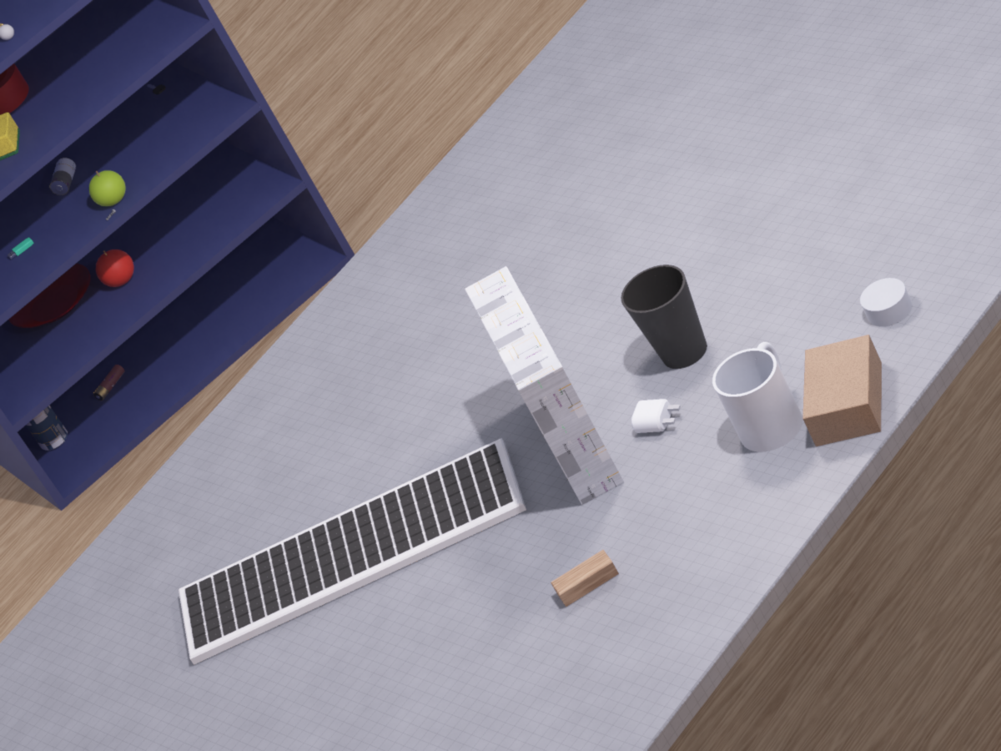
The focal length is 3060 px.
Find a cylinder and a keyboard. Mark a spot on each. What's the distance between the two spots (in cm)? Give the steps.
Cylinder: at (886, 302), depth ≈ 353.1 cm
Keyboard: at (349, 551), depth ≈ 361.1 cm
Difference across the image ≈ 68.8 cm
Depth difference = 361.1 - 353.1 = 8.0 cm
Total distance = sqrt(difference across the image^2 + depth difference^2) = sqrt(68.8^2 + 8.0^2) = 69.3 cm
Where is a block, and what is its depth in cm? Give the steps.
Location: (585, 577)
Edges: (558, 594), (612, 560)
Apparent span = sqrt((612 - 558)^2 + (594 - 560)^2) = 64 px
Real span ≈ 7.1 cm
Depth = focal length * real span / apparent span = 3060 * 7.1 / 64 = 339.5 cm
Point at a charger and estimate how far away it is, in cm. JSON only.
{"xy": [653, 415], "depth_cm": 355.4}
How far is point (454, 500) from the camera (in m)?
3.602
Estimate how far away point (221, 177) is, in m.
5.381
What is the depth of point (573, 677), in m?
3.328
